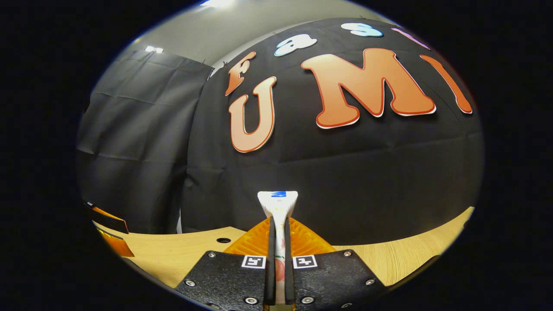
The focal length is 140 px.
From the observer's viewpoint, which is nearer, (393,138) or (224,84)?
(393,138)

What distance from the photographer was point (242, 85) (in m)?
0.600

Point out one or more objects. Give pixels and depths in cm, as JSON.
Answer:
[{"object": "tube", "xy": [278, 205], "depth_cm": 15.1}]

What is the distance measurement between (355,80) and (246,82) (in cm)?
51.4

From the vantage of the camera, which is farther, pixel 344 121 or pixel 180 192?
pixel 180 192

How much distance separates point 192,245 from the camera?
312mm

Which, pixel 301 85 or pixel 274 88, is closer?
pixel 301 85

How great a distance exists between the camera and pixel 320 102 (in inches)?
13.71

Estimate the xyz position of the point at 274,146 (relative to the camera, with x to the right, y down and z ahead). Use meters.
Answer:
(-0.009, -0.046, 0.442)

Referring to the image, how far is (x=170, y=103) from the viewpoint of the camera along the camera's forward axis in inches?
24.48

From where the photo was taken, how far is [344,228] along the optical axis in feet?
0.970

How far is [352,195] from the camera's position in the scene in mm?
296

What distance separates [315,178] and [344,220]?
6.12 inches

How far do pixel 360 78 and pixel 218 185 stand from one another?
752 millimetres

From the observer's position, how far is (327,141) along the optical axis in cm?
34.0

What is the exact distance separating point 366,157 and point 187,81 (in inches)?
46.95

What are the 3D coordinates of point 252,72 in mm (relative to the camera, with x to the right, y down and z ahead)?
(-129, -506, 568)

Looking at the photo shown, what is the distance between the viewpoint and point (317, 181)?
353 mm
